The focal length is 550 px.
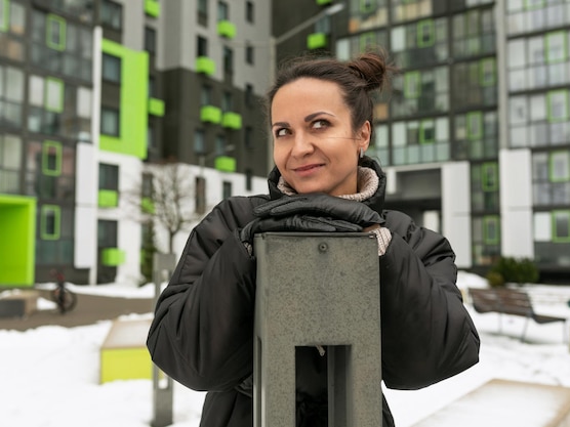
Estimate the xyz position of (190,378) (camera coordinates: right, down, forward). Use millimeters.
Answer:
(-230, 401, 1330)

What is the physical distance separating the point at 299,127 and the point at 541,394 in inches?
145

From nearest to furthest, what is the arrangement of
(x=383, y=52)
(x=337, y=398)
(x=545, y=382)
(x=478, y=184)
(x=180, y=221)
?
(x=337, y=398)
(x=383, y=52)
(x=545, y=382)
(x=180, y=221)
(x=478, y=184)

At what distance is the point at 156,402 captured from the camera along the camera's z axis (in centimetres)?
505

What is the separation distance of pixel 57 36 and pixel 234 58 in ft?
47.1

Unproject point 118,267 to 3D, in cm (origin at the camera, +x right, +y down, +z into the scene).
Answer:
(-915, 298, 2999)

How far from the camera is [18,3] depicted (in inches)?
1010

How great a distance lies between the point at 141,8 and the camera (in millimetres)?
32304

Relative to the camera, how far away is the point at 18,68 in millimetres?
25346

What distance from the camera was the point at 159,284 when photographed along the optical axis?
6.02 metres

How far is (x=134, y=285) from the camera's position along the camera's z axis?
2851 cm

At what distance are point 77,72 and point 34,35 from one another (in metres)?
2.65

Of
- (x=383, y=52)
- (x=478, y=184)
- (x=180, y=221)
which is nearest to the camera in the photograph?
(x=383, y=52)

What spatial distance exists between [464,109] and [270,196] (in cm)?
3212

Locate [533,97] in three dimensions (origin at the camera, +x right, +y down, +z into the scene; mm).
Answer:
(13129, -6121, 29391)

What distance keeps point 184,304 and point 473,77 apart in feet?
108

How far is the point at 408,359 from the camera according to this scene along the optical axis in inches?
51.0

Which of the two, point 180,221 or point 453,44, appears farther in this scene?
point 453,44

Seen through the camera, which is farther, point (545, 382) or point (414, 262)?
point (545, 382)

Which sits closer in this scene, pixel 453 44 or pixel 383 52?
pixel 383 52

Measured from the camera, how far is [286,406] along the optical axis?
44.7 inches

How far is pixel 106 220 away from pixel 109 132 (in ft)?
16.0

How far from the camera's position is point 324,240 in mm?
1119
